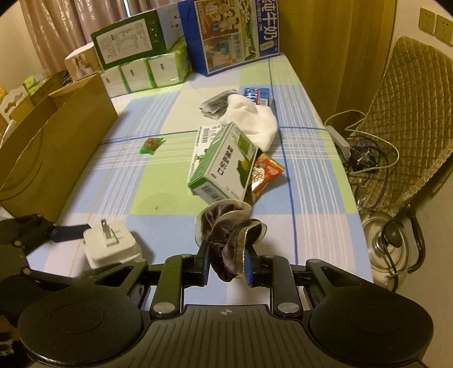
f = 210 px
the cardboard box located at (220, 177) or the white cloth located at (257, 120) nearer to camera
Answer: the cardboard box
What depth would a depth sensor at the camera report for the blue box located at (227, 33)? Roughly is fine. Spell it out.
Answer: forty-four centimetres
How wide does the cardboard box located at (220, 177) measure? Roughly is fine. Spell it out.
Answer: six centimetres
